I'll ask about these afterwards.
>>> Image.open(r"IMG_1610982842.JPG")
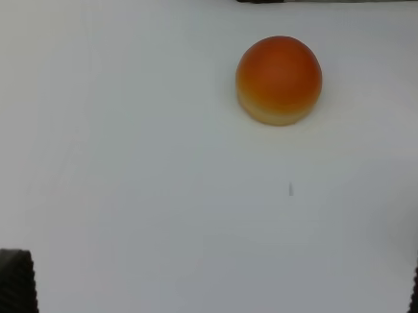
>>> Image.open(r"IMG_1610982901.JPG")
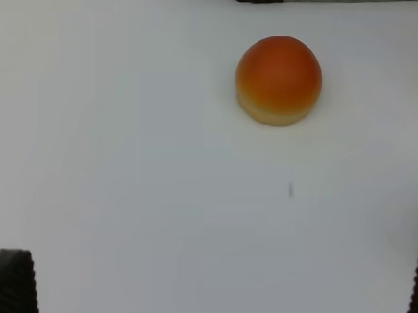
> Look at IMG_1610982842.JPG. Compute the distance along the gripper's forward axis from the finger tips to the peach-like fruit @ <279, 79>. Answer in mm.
roughly 300 millimeters
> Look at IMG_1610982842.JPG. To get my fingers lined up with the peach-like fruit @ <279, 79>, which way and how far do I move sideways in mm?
right 50 millimeters
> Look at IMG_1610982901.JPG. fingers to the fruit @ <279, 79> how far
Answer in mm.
roughly 310 millimeters
